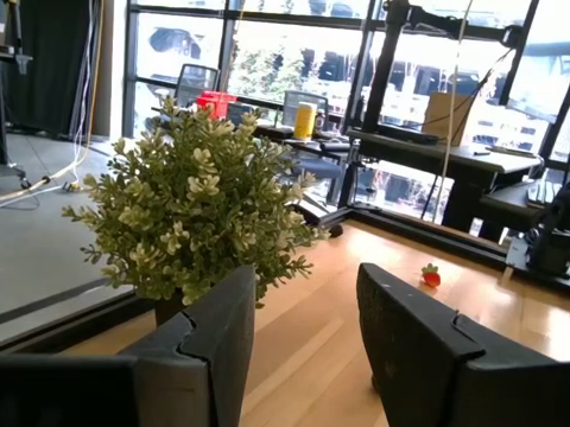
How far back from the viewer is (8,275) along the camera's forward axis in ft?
5.081

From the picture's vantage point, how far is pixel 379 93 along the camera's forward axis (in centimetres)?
107.5

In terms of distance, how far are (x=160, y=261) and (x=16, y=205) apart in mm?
2474

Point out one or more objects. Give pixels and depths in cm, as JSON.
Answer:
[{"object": "bushy potted plant", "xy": [192, 202], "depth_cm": 25.9}]

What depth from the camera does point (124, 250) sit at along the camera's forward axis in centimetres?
26.2

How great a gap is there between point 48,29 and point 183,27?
3.445 feet

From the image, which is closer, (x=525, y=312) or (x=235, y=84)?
(x=525, y=312)

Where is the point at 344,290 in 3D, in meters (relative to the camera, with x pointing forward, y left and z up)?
(0.513, -0.079, -0.102)

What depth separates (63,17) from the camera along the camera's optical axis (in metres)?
2.802

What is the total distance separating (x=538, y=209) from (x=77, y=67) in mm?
3112

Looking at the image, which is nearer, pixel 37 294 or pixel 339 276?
pixel 339 276

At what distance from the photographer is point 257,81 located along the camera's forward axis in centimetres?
318.4

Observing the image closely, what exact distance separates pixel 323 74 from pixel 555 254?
2.640m

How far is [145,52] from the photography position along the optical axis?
11.397 feet

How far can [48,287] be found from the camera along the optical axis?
152.4 cm

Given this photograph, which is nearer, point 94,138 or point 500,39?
point 500,39

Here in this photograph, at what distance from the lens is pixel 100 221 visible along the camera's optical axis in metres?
0.280

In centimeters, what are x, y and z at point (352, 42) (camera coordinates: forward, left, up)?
(287.7, -49.6, 127.6)
